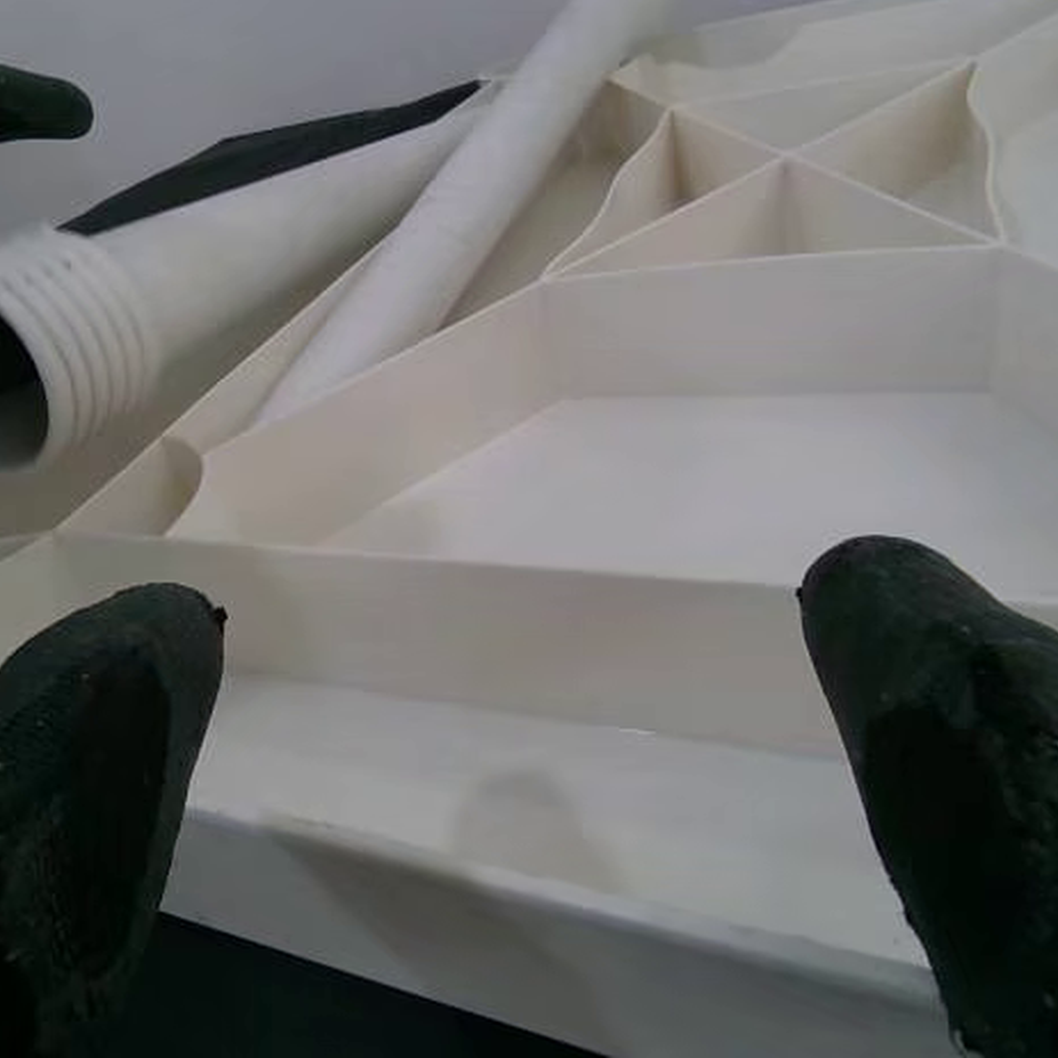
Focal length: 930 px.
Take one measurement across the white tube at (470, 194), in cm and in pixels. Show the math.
Actual span ≈ 2.7 cm
Edge pixels: (442, 174), (508, 222)
Span in pixels = √((508 - 442)² + (222 - 174)²) = 82 px
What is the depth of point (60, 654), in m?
0.076
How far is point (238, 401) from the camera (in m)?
0.233
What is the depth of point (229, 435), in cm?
22.5
